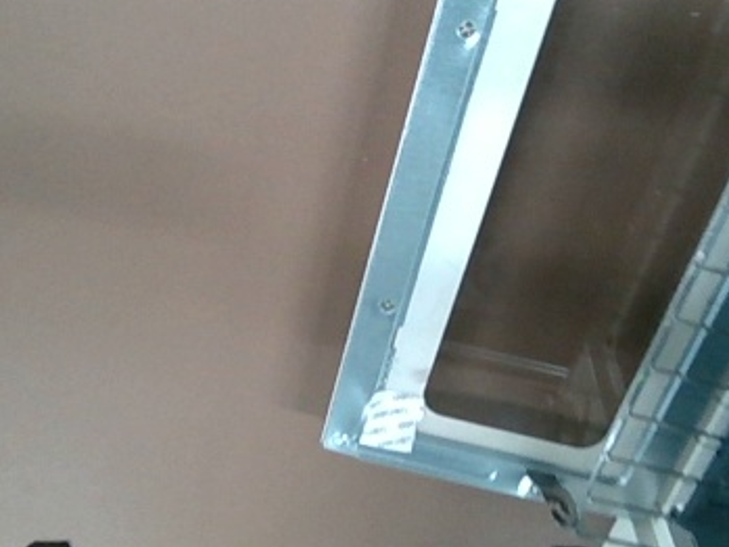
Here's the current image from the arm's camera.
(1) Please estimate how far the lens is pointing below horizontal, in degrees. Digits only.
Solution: 62
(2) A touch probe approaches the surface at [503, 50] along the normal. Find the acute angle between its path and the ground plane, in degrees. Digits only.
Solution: 89
